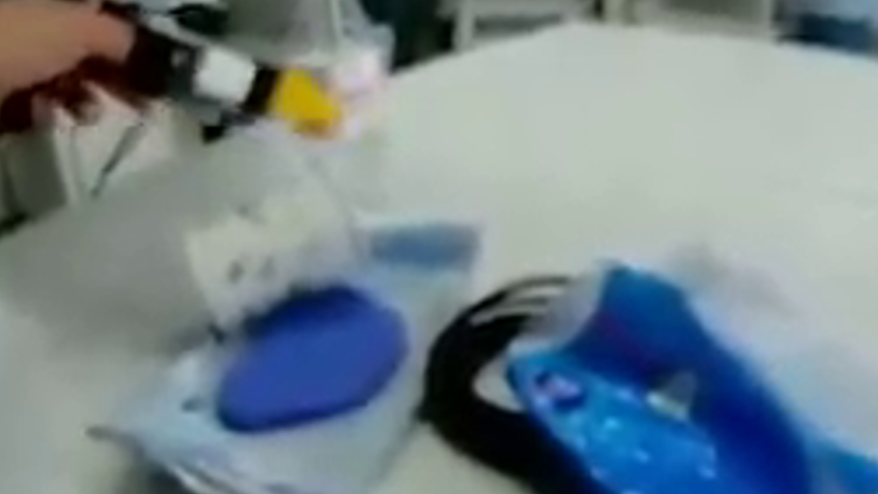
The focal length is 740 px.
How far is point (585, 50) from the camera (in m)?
0.976
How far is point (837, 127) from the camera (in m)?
0.647
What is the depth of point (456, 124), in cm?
67.9
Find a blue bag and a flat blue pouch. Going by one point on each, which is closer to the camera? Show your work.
Blue bag: at (687, 436), depth ≈ 25.0 cm
Flat blue pouch: at (285, 380), depth ≈ 31.5 cm
Comparison: 25.0 < 31.5
Answer: blue bag
